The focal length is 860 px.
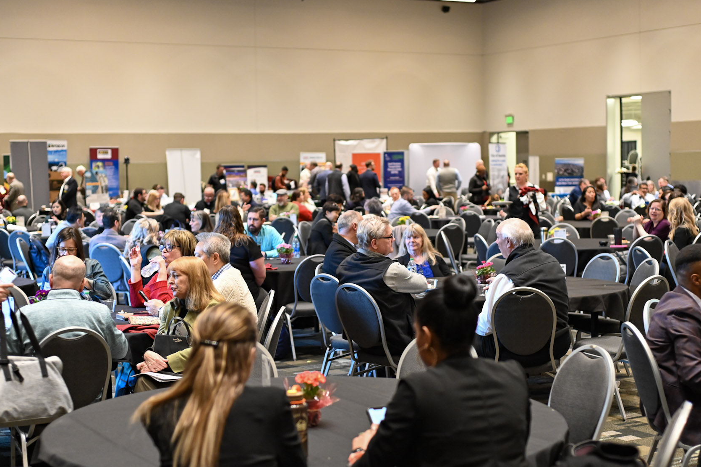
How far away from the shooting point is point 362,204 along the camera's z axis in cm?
1559

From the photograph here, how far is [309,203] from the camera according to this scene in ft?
42.6

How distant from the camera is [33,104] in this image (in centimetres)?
1881

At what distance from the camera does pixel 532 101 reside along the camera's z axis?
872 inches

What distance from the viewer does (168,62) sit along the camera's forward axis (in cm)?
2007

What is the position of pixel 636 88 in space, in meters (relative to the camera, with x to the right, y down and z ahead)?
(6.57, -3.31, 19.57)

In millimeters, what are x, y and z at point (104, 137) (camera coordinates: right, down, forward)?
(-5598, -2189, 19581)

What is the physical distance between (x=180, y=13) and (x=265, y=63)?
7.74 ft

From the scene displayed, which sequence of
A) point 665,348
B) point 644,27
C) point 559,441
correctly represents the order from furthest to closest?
point 644,27 > point 665,348 > point 559,441

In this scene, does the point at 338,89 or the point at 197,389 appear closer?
the point at 197,389

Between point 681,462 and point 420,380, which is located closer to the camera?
point 420,380

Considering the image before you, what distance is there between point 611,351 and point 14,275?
10.8 feet

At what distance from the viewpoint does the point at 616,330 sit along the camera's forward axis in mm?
5652

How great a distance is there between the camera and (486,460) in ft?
6.95

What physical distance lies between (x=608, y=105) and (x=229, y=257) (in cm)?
1616

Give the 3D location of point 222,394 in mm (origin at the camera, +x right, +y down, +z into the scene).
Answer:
(-302, 381, 2029)

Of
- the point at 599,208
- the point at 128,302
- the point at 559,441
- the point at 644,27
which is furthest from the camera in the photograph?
the point at 644,27

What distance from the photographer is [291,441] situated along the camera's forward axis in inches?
82.0

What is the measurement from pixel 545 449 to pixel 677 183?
17397 millimetres

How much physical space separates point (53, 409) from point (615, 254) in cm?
549

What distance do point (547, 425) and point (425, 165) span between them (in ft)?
63.5

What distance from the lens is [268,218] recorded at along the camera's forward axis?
40.3ft

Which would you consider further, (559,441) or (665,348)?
(665,348)
